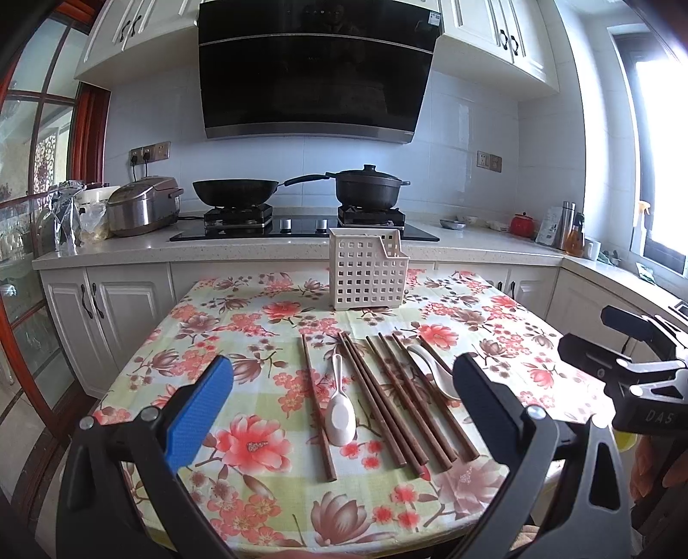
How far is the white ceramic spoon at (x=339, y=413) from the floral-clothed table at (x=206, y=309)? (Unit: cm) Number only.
37.2
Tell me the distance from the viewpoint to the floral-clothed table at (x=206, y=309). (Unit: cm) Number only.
49.0
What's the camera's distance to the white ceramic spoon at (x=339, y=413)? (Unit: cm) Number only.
25.3
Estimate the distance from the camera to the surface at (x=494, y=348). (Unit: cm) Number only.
39.5
